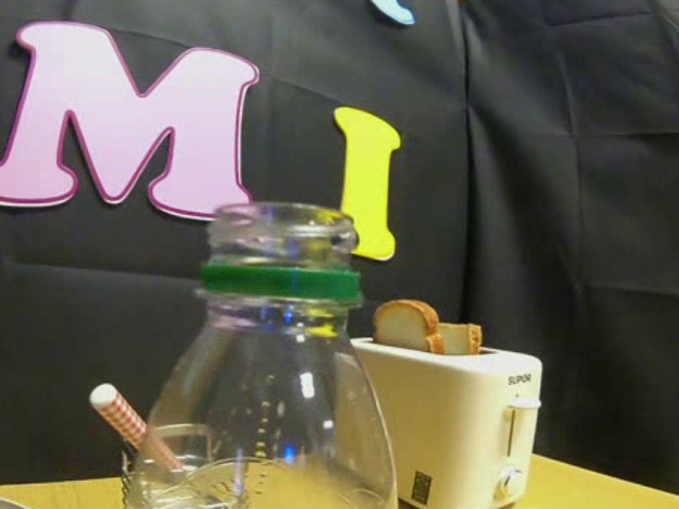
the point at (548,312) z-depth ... 985 millimetres
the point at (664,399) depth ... 760 millimetres
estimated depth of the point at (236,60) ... 664 millimetres
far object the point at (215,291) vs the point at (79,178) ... the point at (79,178)
